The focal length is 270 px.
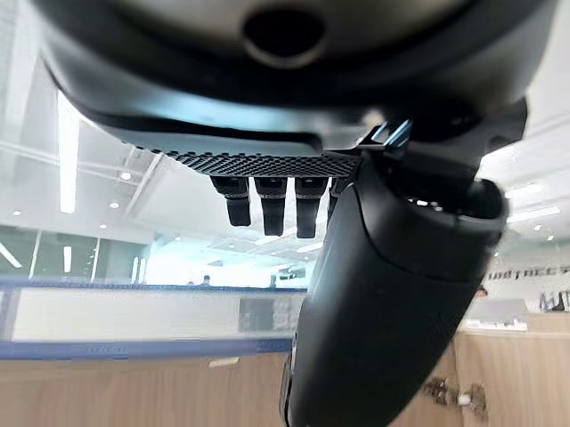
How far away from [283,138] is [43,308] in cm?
23.7

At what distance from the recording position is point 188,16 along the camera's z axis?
0.039 metres

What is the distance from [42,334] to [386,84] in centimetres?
31.6

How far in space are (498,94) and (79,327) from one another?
0.875ft

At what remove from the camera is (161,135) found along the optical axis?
0.062 metres

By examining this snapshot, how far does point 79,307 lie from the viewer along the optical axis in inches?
7.71

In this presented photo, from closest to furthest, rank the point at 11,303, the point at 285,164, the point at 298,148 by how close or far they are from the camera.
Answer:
the point at 298,148, the point at 285,164, the point at 11,303

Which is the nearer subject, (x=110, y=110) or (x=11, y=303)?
(x=110, y=110)

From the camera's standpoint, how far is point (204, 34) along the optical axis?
0.134ft

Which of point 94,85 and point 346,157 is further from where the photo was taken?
point 346,157

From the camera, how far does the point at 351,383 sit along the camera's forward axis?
0.071 metres

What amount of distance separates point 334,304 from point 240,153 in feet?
0.153

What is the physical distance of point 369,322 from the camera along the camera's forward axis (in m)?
0.063

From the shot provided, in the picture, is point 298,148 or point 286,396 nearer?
point 298,148

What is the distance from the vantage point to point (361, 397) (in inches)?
2.84

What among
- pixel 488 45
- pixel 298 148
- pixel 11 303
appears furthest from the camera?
pixel 11 303

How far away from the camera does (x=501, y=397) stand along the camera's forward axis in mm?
455

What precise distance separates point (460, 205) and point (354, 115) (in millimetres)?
31

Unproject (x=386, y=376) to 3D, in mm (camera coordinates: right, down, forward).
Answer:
(22, 38, 68)

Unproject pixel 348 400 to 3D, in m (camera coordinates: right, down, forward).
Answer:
(0.014, 0.048, 0.073)

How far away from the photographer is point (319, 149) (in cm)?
6.6

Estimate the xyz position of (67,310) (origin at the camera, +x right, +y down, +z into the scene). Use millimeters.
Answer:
(-169, 64, 197)
